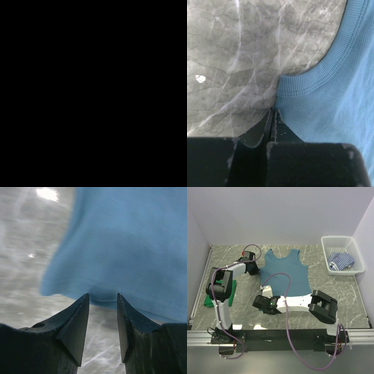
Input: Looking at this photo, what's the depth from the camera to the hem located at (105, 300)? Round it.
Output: It's roughly 16 cm from the lens.
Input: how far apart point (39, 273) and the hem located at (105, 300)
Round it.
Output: About 7 cm.
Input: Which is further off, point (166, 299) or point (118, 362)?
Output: Point (118, 362) is deeper.
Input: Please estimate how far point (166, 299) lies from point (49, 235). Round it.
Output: 13 cm or so.
